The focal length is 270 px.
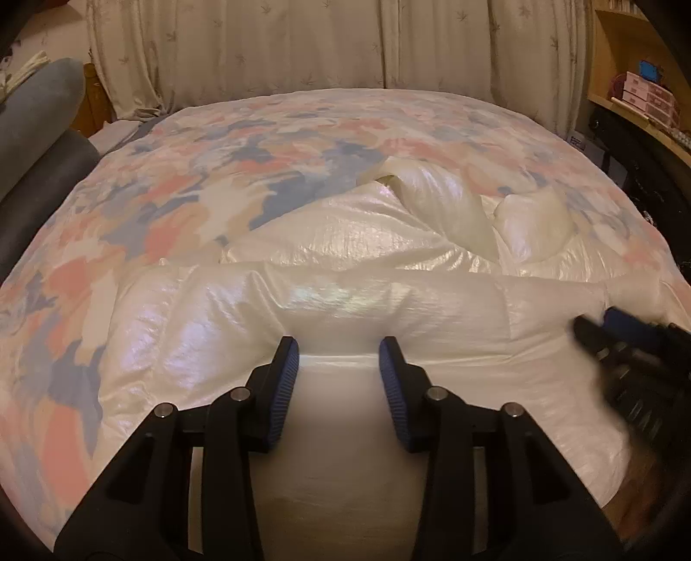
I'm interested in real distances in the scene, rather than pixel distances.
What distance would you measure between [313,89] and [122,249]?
1.022 metres

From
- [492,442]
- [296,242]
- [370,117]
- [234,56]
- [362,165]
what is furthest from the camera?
[234,56]

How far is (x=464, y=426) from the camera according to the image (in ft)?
0.199

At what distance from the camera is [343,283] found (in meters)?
0.130

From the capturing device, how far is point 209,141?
52.5 centimetres

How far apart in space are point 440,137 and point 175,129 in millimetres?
824

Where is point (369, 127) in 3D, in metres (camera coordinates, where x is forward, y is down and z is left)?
(0.514, -0.313, -0.060)

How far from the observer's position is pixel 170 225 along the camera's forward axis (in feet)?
0.968

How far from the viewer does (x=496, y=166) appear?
0.398 m

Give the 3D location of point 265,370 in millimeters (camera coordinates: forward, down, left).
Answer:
(95, 38, 30)

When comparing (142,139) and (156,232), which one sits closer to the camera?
(156,232)

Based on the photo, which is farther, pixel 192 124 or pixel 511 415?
pixel 192 124

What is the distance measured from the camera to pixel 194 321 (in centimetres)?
11.9

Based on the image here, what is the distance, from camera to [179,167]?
1.420 ft

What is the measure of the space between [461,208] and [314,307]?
0.519 ft

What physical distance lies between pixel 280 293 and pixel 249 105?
940mm

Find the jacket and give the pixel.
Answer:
(346, 268)

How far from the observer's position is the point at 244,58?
89.4cm
